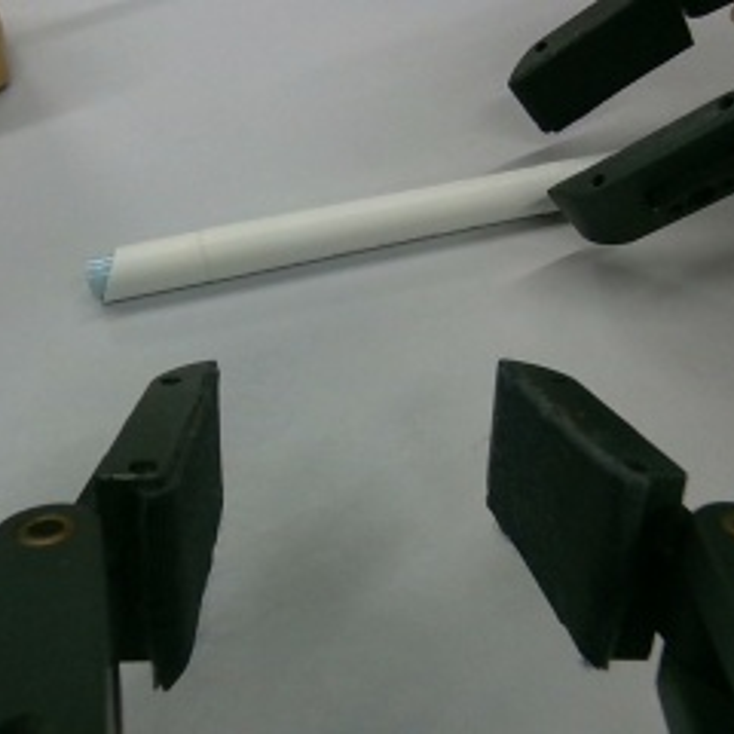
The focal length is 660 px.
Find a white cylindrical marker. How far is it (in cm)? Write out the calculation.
Pixel: (169, 264)
Endpoints: (341, 205), (351, 253)
Size in pixels = sqrt((351 - 341)^2 + (253 - 205)^2) = 49 px
True size: about 1.2 cm
Distance = focal length * true size / size in pixels = 660 * 1.2 / 49 = 16.2 cm
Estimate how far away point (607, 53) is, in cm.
16.5
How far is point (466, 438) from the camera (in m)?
0.14
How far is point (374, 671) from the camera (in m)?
0.11
